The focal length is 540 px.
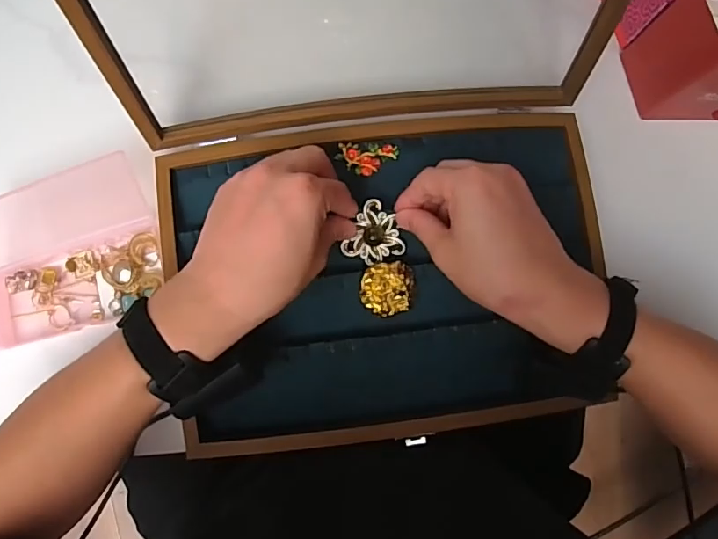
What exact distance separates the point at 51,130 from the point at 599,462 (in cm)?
122.2

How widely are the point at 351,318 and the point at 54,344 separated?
26.5cm

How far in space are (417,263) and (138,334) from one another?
0.217 m

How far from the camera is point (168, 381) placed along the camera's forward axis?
30.4cm

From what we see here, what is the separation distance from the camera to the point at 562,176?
1.412 feet

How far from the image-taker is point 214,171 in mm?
422

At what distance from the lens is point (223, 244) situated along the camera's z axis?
0.319 meters

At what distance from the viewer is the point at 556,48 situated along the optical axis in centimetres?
46.5

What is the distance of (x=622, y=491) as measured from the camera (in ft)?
3.598

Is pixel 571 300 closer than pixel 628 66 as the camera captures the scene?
Yes

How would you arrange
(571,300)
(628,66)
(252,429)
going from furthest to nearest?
(628,66) → (252,429) → (571,300)

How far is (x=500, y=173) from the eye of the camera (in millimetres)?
340

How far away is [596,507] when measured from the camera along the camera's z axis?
3.499 feet

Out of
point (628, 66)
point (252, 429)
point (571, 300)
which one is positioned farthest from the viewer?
point (628, 66)

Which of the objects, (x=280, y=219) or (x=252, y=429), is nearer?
(x=280, y=219)

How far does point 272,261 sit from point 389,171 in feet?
0.498

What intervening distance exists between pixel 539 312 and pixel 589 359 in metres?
0.081

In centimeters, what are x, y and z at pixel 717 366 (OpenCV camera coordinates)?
(23.5, 5.5, 29.1)

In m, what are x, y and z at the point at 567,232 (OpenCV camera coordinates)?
(0.176, -0.034, 0.434)

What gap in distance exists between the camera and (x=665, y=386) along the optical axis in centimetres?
29.4

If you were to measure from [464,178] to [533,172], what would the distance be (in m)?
0.123

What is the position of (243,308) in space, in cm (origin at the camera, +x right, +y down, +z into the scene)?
(-6.9, 2.3, 31.7)
